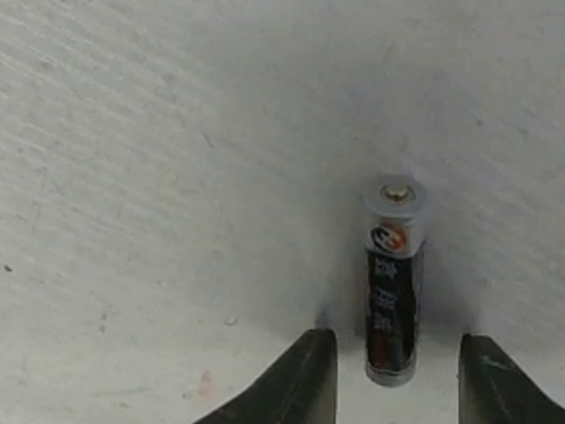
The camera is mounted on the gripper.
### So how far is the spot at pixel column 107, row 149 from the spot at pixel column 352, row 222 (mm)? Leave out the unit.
40

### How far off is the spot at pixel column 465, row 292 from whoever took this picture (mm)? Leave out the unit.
139

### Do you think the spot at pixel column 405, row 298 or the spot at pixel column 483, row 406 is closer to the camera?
spot at pixel column 483, row 406

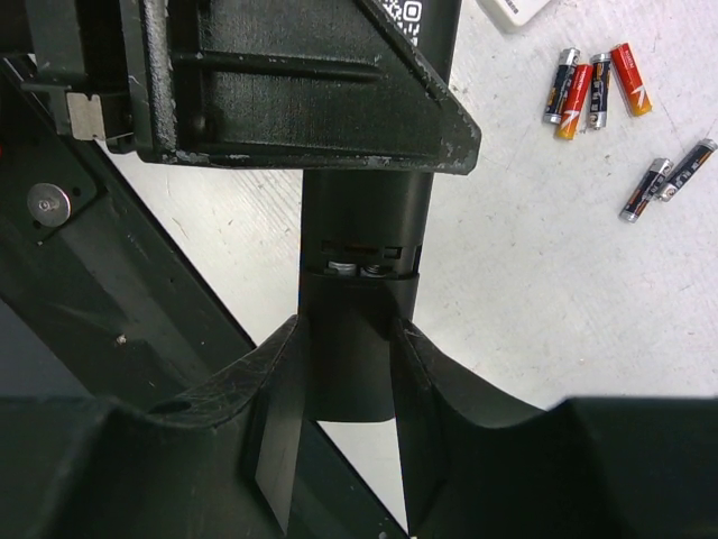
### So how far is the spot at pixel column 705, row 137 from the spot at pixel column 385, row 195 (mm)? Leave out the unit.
263

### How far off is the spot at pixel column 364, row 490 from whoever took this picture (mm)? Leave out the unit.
363

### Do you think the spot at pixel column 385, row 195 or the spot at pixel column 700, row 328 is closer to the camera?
spot at pixel column 385, row 195

